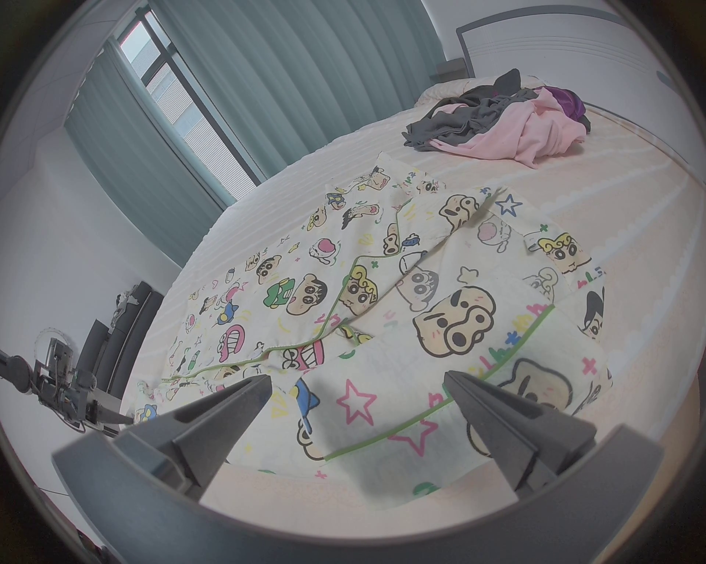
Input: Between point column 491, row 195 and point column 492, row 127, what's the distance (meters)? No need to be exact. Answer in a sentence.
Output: The distance from point column 491, row 195 to point column 492, row 127 is 0.18 meters.
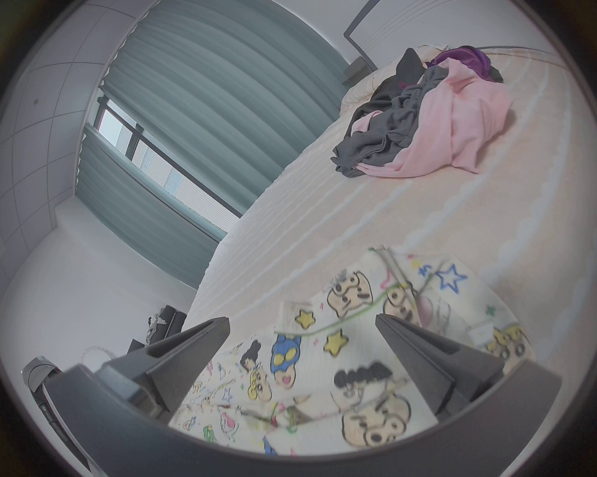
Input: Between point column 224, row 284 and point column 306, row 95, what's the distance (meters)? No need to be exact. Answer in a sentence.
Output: The distance from point column 224, row 284 to point column 306, row 95 is 1.50 meters.
